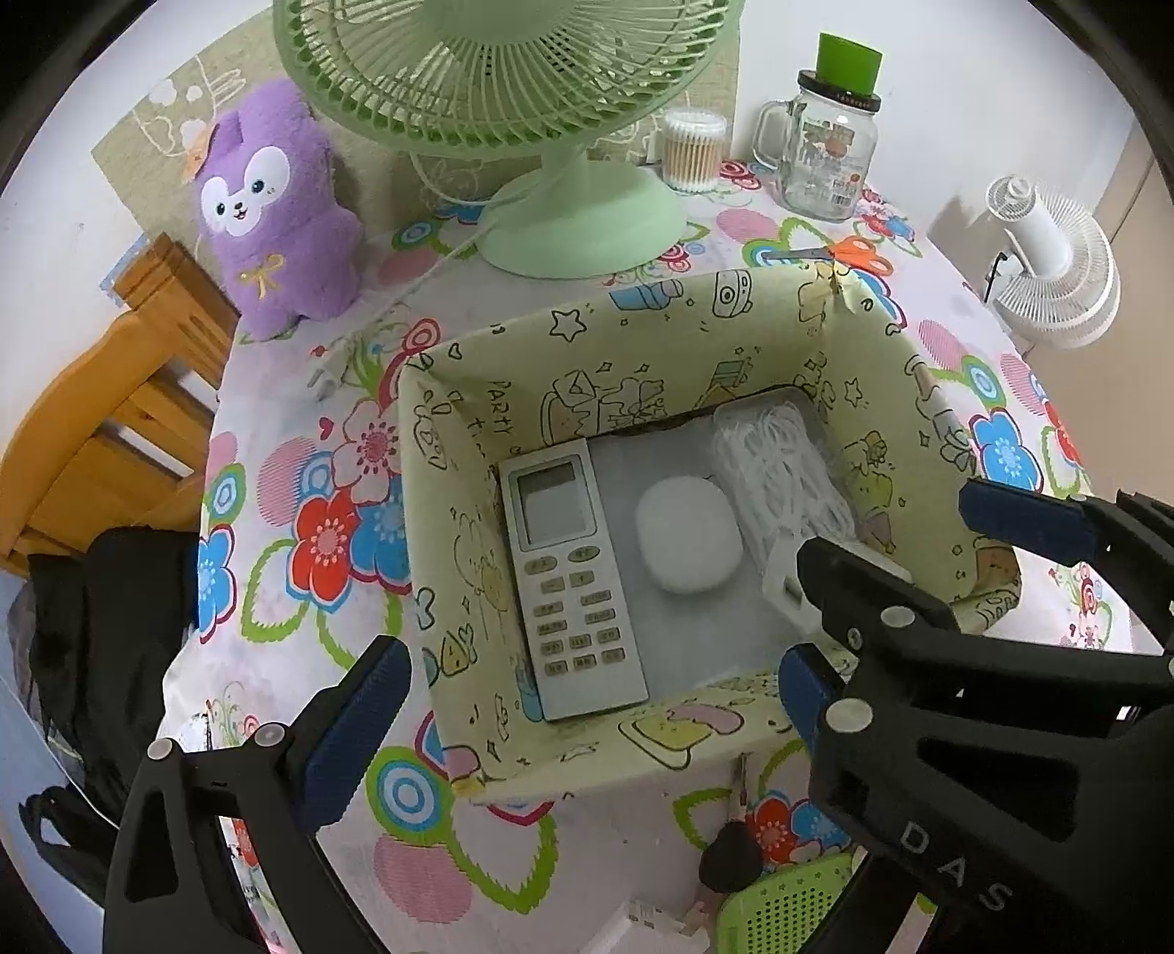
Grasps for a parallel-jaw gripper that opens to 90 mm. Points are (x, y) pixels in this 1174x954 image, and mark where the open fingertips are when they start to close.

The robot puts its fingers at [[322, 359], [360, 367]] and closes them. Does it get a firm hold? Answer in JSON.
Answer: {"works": true}

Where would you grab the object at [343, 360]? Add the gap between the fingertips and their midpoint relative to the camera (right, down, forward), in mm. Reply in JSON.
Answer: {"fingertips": [[321, 357], [361, 375]], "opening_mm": 55, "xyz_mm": [-182, -106, 277]}

